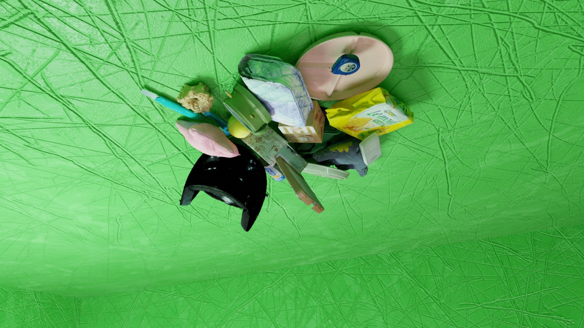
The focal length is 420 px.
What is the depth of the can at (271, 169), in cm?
136.9
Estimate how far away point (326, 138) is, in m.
1.162
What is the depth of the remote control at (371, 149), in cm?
118.7
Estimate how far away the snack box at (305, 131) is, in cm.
108.4
